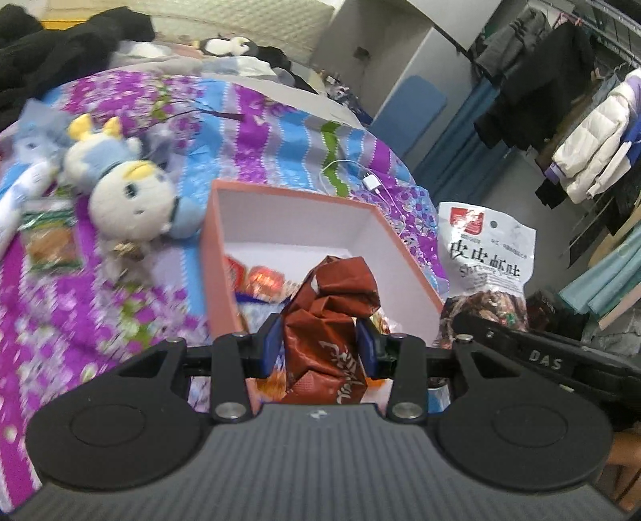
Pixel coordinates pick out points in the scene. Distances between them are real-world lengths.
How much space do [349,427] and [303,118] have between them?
805mm

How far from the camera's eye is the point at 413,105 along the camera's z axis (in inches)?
64.04

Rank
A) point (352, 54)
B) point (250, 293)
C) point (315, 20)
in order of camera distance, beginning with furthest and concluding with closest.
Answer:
1. point (352, 54)
2. point (315, 20)
3. point (250, 293)

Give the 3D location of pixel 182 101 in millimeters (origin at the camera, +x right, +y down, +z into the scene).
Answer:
(-302, -329, 547)

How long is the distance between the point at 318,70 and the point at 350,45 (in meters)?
0.320

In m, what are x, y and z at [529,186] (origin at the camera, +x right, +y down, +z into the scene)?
(1.554, -0.489, 1.794)

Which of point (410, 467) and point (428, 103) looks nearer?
point (410, 467)

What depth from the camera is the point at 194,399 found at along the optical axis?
28.4cm

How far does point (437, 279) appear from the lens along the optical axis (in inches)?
26.07

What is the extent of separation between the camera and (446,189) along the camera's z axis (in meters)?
2.272

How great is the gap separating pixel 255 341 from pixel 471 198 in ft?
7.982

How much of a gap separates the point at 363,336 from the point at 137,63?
3.088ft

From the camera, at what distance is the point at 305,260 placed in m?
0.544

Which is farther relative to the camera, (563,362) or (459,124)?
(459,124)

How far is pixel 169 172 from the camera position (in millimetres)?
505

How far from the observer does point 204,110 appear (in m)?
0.590

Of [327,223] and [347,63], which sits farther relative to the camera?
[347,63]

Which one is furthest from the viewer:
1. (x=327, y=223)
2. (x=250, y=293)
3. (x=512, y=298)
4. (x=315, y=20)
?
(x=315, y=20)

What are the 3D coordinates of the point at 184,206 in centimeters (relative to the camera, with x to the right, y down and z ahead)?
(-19.8, -6.6, 40.5)

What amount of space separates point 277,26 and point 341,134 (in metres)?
1.279

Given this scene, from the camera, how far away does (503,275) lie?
21.9cm

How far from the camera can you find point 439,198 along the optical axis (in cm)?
232.3

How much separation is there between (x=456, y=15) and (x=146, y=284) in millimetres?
2159
